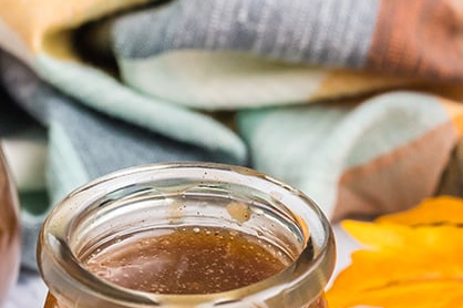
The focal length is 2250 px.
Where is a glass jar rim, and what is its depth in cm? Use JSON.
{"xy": [188, 307], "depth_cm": 46.7}
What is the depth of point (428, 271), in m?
0.60
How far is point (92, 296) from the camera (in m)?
0.47
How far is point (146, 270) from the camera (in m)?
0.50
